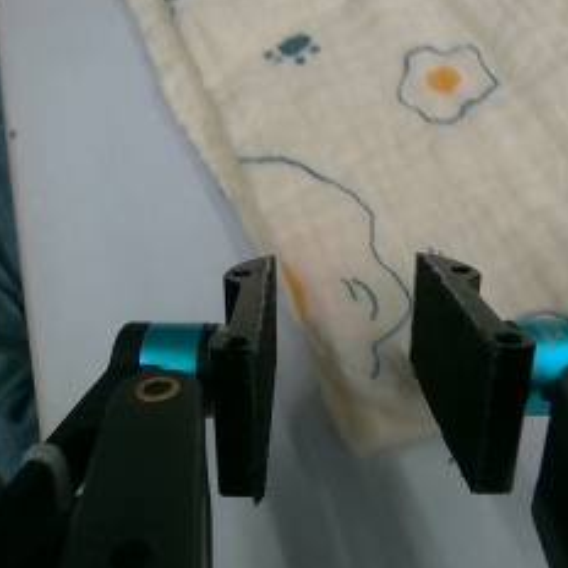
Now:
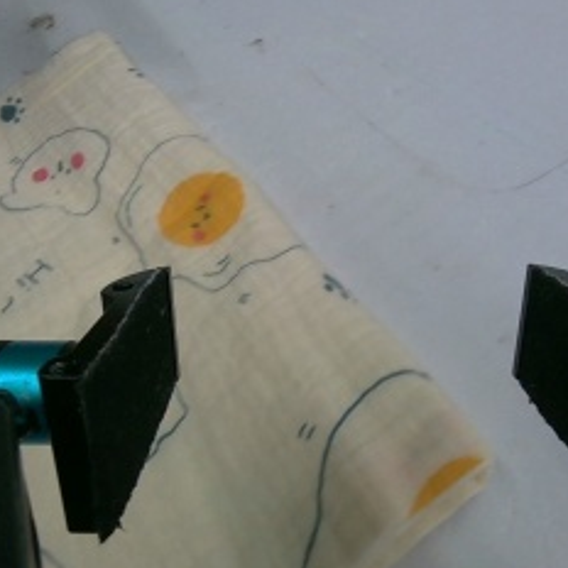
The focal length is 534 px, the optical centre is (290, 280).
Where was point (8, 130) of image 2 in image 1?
out of view
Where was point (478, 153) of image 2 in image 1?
out of view
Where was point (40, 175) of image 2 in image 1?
out of view
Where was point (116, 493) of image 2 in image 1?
on the gripper
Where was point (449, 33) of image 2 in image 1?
out of view
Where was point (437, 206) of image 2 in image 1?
out of view
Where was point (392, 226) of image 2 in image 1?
out of view
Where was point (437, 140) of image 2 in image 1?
out of view
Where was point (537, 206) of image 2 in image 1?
out of view
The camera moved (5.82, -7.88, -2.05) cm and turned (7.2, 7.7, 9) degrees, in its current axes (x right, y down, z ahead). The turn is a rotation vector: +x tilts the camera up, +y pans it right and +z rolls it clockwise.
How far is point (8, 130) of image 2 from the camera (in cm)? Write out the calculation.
Same point in image 1: out of view, so can't triangulate
Estimated depth ≈ 27.6 cm
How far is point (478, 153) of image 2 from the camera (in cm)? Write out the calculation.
Same point in image 1: out of view, so can't triangulate
Estimated depth ≈ 21.8 cm
